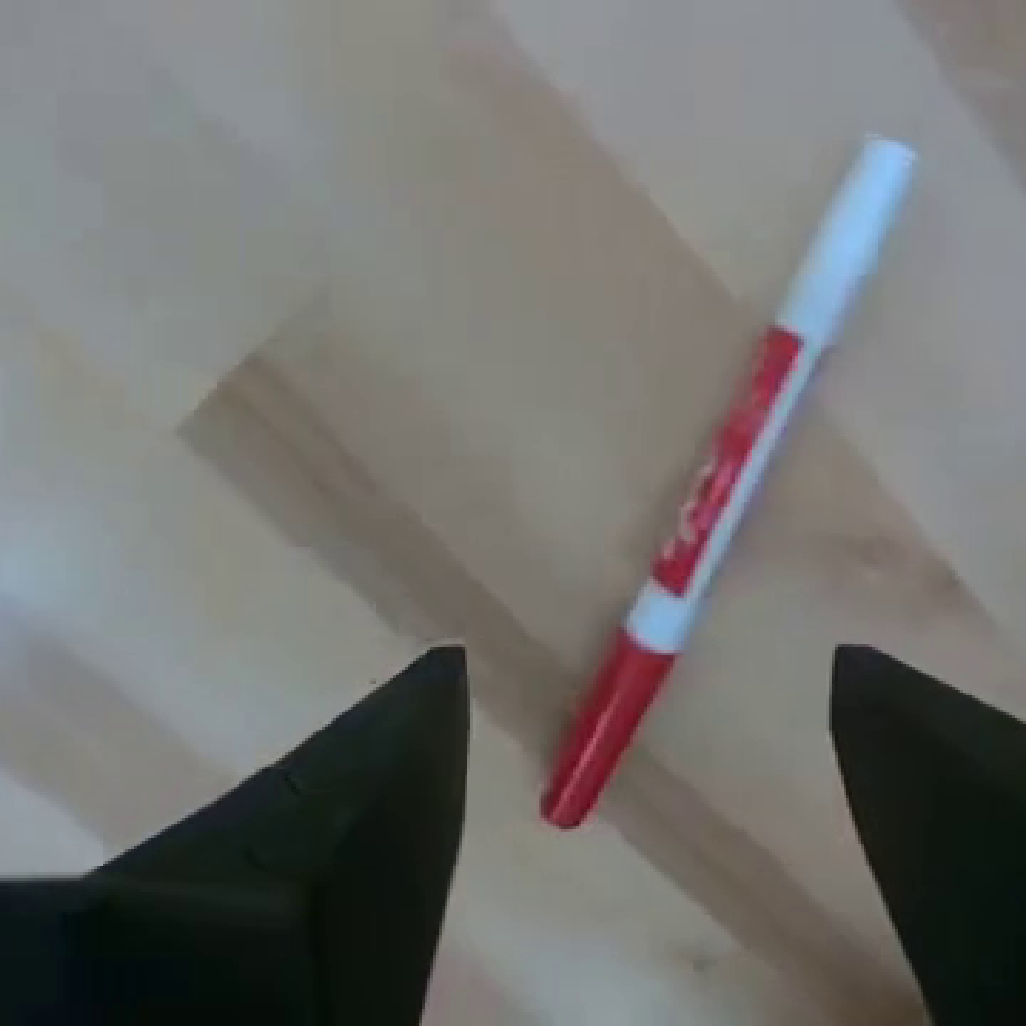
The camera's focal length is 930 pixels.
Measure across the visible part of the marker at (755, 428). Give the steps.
Real span ≈ 13.4 cm
Opposite edges: (558, 823), (898, 143)
Span in the image = √((898 - 558)² + (823 - 143)²) = 760 px
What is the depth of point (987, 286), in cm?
14.2
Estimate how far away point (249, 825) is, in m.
0.065
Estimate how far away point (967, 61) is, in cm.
13.0
